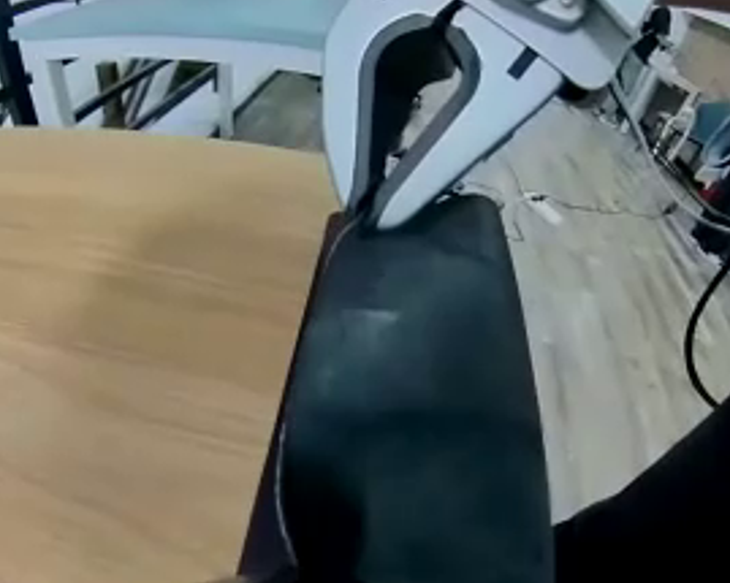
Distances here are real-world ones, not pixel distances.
Point (63, 416) lies at a distance from point (251, 74) of about 104.7 inches.
Point (367, 74) lies at a distance from point (381, 242) of about 2.9 inches.
Point (573, 139) lies at a distance from point (82, 565) of about 130.7 inches.
Measured from the camera, point (251, 74) is 91.9 inches away.
